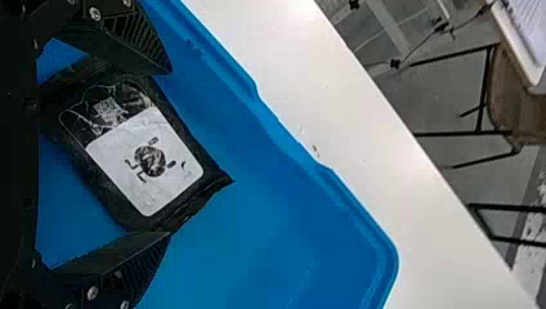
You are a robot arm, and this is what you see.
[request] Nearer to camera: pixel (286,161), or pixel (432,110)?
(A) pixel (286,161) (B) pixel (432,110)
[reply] A
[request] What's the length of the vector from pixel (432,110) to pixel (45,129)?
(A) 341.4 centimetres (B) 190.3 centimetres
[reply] B
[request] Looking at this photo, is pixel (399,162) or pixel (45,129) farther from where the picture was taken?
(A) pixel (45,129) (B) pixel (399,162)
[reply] B
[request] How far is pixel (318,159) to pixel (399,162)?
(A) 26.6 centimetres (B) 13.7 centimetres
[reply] B
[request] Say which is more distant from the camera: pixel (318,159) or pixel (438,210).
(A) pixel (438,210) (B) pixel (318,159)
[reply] A
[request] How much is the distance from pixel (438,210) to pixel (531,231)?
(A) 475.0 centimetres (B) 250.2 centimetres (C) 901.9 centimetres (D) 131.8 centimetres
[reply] B
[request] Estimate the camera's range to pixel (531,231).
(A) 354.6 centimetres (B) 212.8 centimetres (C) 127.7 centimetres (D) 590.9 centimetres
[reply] B
